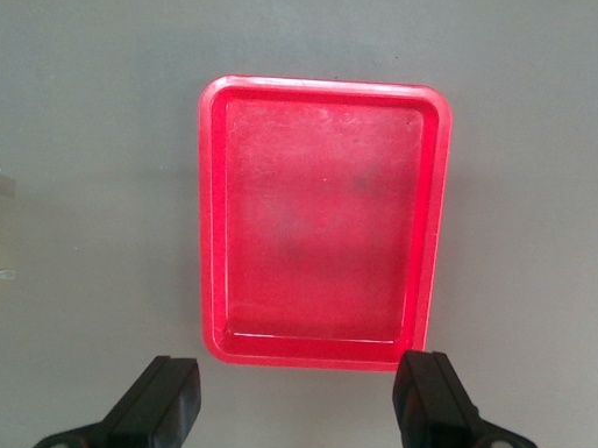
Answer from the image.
how far away is the red tray seen at x=324, y=237 from the camera in this shot
I need it in inches.
20.8 inches.
Which is more close to camera, the surface at x=590, y=80 or the surface at x=198, y=291?
Should be the surface at x=590, y=80.
Checking: how far is the surface at x=326, y=256 from my camera right now, in inches?
Close to 21.0 inches.
Range to the surface at x=280, y=221, in inches?
I'd say 20.7 inches.
In this picture, how far from the camera is the surface at x=205, y=83, in inches?
19.4 inches.
Estimate, in the real 3D scene, the distance from the red tray seen at x=324, y=237 to the surface at x=198, y=291. I need it in inches.
Best guess: 6.6 inches.
